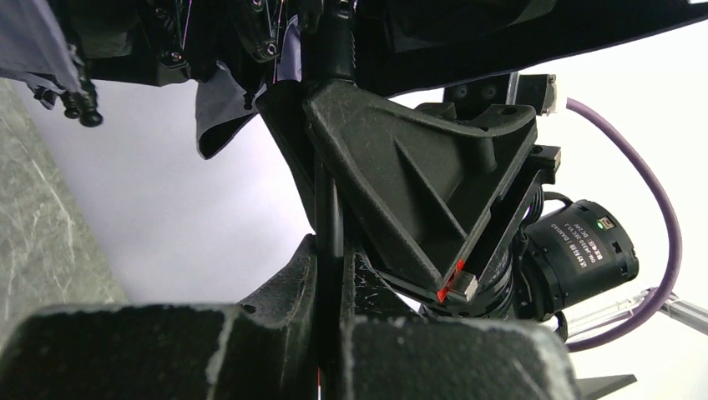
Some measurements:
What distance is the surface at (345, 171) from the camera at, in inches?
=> About 4.2 in from the camera.
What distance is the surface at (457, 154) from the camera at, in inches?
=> About 5.9 in from the camera.
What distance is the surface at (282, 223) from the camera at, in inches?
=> About 24.6 in from the camera.
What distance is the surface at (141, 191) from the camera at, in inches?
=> About 23.2 in from the camera.
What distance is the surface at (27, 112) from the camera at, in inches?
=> About 20.3 in from the camera.
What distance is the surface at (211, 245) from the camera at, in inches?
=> About 24.4 in from the camera.
